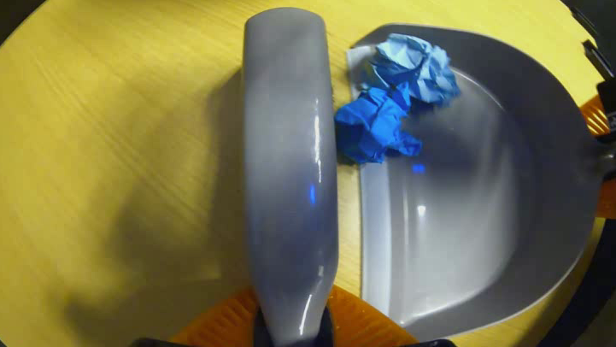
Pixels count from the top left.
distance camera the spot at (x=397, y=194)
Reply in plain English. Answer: Relative to the camera, the spot at (x=397, y=194) sits at a depth of 14.6 cm.
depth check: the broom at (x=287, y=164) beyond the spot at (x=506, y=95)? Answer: Nope
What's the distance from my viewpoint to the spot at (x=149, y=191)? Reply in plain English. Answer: From the lens, the spot at (x=149, y=191) is about 13.3 cm away.
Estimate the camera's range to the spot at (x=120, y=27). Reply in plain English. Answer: In this image, the depth of the spot at (x=120, y=27) is roughly 14.2 cm.
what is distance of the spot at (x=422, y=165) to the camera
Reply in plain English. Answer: From the viewpoint of this photo, the spot at (x=422, y=165) is 15.1 cm away.
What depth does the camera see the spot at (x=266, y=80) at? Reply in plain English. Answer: The distance from the camera to the spot at (x=266, y=80) comes out to 9.5 cm.
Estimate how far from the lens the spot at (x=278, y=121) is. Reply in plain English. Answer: The camera depth at the spot at (x=278, y=121) is 9.4 cm.
